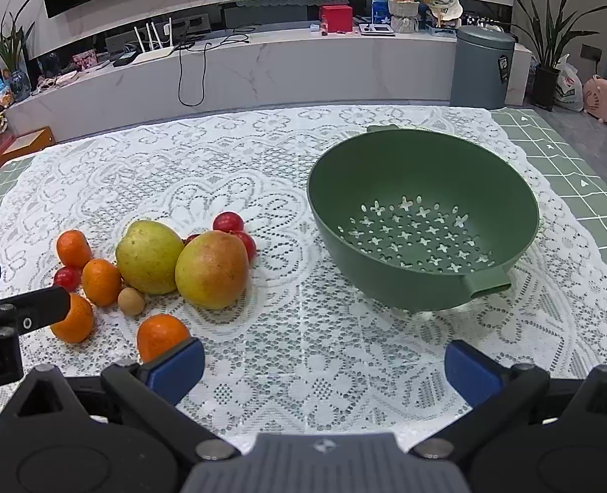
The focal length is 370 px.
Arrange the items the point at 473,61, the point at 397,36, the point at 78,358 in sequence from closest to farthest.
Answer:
the point at 78,358, the point at 473,61, the point at 397,36

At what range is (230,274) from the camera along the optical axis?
295 millimetres

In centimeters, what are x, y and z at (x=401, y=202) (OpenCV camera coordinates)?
(10.6, -4.8, 39.5)

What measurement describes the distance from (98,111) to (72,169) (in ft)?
4.407

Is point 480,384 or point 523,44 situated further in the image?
point 523,44

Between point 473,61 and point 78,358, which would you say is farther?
point 473,61

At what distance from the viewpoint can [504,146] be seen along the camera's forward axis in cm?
49.0

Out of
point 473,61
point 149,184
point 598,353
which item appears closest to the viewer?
point 598,353

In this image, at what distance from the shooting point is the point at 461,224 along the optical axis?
0.368 metres

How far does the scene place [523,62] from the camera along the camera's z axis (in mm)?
1385

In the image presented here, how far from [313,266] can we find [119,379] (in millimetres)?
275

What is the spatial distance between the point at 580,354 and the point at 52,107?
7.266ft

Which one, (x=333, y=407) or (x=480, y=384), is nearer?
(x=480, y=384)

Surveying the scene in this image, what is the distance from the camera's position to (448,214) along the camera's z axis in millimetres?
378

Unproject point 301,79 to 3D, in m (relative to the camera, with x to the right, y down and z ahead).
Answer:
(-0.017, -0.738, 1.543)

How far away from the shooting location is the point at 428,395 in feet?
0.814

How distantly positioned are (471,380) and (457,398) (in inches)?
6.44

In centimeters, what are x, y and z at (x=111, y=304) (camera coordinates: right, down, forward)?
(-19.2, 5.6, 33.4)

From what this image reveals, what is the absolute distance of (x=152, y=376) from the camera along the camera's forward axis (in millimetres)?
97

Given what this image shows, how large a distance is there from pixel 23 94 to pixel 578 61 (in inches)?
127.41

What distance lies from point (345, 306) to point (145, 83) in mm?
1655

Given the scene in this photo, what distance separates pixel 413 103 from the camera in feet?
5.205

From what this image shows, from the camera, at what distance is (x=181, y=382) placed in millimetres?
112
